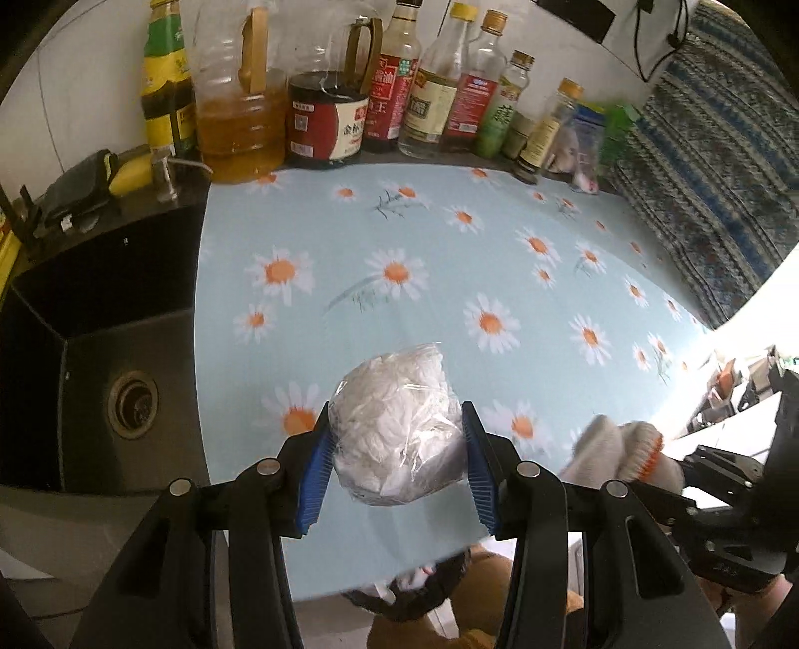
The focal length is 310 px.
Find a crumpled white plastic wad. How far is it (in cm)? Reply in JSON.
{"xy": [397, 432], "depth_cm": 8.7}
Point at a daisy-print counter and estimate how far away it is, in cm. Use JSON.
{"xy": [449, 279], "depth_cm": 29.1}
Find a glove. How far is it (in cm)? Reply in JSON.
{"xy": [618, 450], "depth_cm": 13.3}
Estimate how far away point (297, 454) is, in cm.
8.2
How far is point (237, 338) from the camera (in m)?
0.217
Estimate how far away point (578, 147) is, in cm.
43.7
